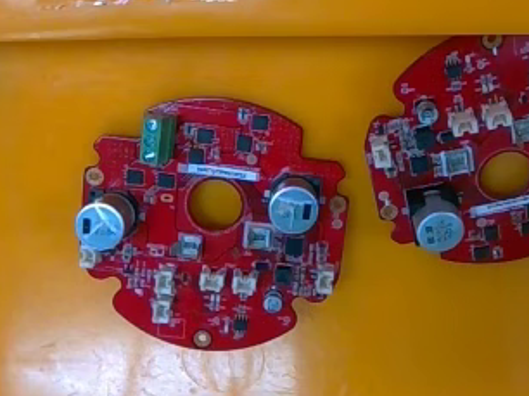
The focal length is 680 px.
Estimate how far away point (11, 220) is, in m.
0.244
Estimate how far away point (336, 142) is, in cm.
23.4
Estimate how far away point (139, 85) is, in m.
0.228
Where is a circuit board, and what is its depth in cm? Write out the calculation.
Position in the image: (175, 279)
Endpoints: (84, 205), (342, 242)
Apparent size = sqrt((342 - 84)^2 + (242 - 205)^2) = 261 px
True size ≈ 8.7 cm
Distance from the camera = focal length * true size / apparent size = 680 * 8.7 / 261 = 22.7 cm
